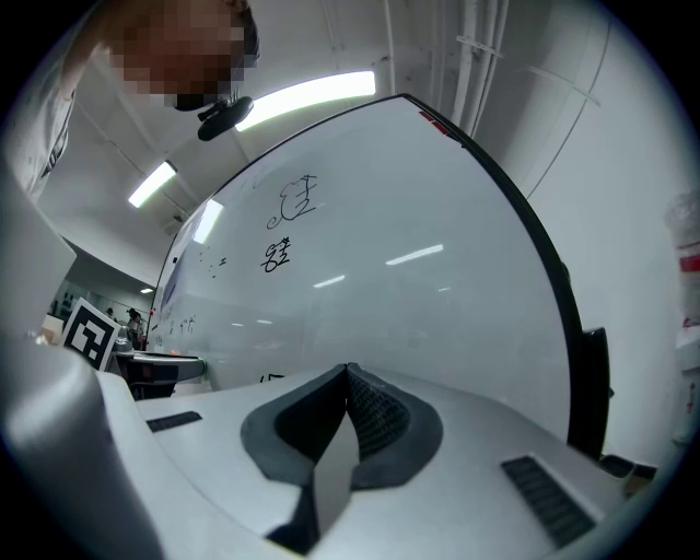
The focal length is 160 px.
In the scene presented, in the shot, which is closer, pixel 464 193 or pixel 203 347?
pixel 464 193

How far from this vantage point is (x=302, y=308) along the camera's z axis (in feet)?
0.514

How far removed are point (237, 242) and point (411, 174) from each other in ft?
0.955

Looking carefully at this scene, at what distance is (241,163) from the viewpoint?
1.849 m

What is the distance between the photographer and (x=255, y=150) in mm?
1716

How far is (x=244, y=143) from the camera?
159.8 cm

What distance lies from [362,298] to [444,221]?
10.2 centimetres

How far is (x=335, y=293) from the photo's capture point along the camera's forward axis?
0.149 m

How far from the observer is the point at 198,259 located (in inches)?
12.70

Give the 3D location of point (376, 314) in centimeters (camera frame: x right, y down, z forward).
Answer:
(2.1, 2.7, 12.9)

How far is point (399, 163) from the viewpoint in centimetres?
18.1

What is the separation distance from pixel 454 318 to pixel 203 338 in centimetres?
33.8

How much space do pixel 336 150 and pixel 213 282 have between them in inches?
12.70

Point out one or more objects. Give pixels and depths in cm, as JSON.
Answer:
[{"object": "whiteboard", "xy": [383, 253], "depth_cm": 14.6}]

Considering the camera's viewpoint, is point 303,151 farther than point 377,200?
Yes

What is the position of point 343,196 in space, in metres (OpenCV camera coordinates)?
(-0.008, -0.105, 0.192)

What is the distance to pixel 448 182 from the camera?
5.75 inches

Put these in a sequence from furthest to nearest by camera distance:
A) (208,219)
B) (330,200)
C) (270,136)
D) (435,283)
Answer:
(270,136), (208,219), (330,200), (435,283)
